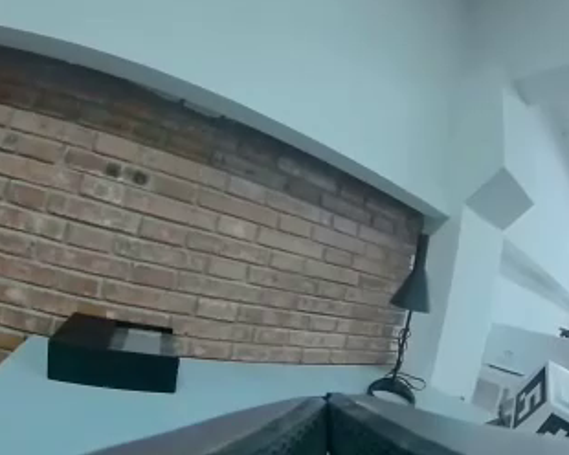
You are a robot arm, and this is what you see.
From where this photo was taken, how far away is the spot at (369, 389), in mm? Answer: 683
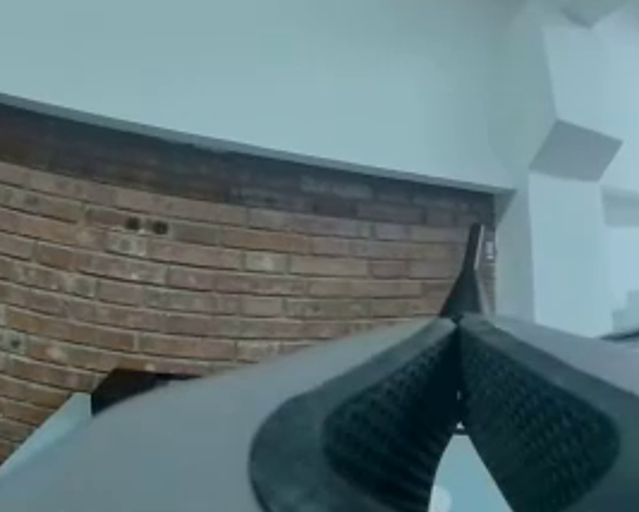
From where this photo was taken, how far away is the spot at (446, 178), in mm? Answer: 1040
